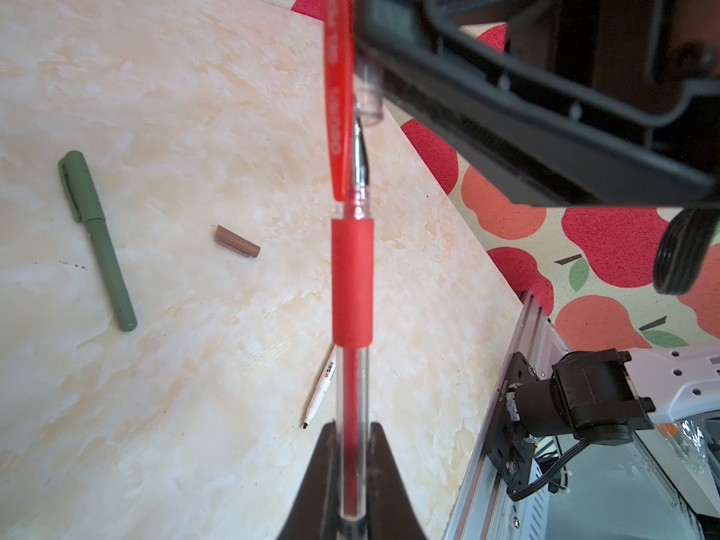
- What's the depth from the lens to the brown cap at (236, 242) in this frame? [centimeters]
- Approximately 27.6 centimeters.
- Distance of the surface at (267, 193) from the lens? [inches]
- The camera is 13.3 inches from the surface at (267, 193).
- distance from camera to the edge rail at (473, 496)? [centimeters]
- Roughly 33.3 centimeters from the viewpoint.
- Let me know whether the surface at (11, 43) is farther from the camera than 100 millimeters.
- Yes
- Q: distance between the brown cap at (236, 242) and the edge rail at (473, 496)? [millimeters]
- The distance is about 349 millimeters.
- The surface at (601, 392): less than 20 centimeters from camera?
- No
